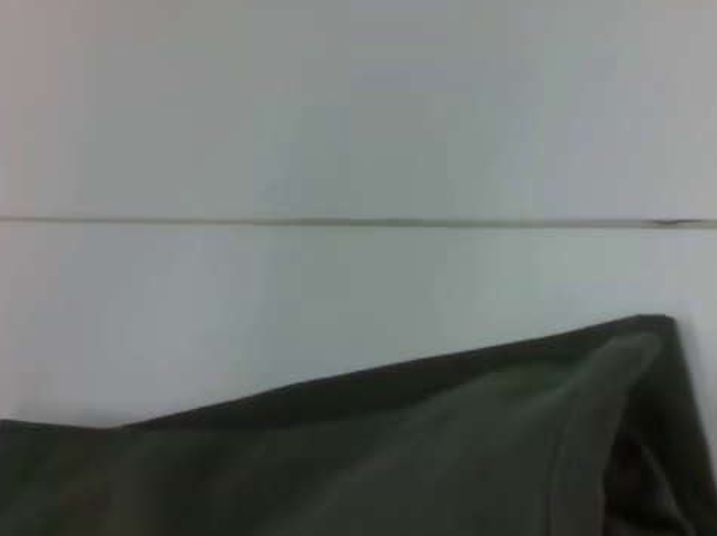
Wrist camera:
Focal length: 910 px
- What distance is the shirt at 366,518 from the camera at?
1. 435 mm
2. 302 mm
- 2.
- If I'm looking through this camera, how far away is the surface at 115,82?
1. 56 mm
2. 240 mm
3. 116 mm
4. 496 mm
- 4.
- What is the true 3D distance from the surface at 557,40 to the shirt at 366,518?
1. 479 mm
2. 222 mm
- 2.
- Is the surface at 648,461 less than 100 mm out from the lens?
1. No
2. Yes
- 1.
